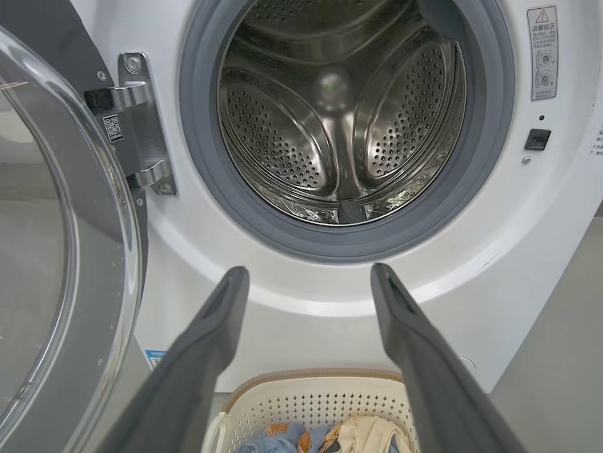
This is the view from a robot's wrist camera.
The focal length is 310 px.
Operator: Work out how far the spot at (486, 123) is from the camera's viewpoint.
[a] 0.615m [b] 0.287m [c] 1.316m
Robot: [b] 0.287m
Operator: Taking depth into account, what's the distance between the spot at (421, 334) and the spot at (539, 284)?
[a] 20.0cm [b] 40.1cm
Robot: [b] 40.1cm
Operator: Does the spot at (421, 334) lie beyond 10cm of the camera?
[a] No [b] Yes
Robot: [a] No
